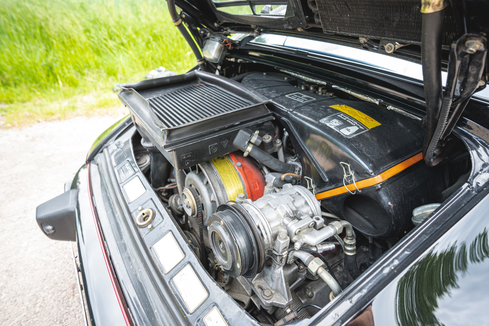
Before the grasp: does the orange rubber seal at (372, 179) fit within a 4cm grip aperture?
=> yep
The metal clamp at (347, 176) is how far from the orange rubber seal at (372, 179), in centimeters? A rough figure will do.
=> Close to 5cm.
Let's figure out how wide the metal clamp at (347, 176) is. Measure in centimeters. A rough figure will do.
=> Best guess: 3cm.
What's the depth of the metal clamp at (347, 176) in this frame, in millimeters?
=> Approximately 748mm.
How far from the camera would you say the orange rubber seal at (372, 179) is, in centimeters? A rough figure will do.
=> The camera is 71cm from the orange rubber seal at (372, 179).
